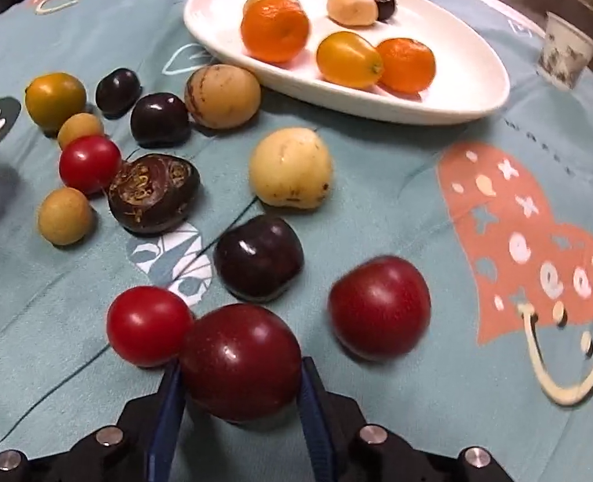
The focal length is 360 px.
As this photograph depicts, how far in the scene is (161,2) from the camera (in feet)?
0.944

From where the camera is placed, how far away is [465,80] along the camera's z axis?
0.245m

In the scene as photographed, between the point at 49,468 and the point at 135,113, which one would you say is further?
the point at 135,113

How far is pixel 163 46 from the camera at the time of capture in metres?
0.235

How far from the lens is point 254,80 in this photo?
17.6cm

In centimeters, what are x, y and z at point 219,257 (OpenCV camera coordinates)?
(-3.0, 0.6, 13.6)

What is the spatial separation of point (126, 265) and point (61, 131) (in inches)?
3.73

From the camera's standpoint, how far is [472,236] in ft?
0.574

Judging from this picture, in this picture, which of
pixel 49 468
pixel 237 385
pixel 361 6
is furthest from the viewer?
pixel 361 6

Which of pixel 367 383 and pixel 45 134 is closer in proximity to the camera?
pixel 367 383

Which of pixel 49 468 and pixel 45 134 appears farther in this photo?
pixel 45 134

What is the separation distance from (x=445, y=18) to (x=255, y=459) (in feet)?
1.243

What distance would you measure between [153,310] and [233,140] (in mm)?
109

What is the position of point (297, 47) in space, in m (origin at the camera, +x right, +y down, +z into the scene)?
(0.004, -0.123, 0.203)

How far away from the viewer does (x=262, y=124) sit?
0.639ft

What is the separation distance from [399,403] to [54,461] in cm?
12.3

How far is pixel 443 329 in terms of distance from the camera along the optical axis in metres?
0.148

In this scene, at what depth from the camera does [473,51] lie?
257mm

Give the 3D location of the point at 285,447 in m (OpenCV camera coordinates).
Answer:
(-0.002, 0.076, 0.116)

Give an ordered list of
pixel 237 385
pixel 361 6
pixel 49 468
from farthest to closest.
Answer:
1. pixel 361 6
2. pixel 237 385
3. pixel 49 468

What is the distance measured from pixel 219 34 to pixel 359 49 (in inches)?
4.43

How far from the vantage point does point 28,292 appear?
0.129m

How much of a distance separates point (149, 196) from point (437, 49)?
0.281 meters
